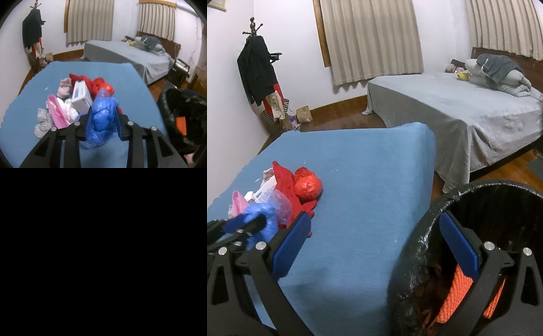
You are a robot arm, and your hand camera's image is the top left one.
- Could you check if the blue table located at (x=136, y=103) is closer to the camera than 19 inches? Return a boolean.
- True
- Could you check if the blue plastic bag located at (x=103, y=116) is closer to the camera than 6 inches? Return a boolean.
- True
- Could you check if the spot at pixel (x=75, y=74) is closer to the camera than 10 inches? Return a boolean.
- False
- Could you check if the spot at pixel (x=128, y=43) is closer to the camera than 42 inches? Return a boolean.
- False
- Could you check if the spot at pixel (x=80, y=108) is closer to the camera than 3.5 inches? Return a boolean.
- False
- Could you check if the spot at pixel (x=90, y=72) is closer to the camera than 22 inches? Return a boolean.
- True
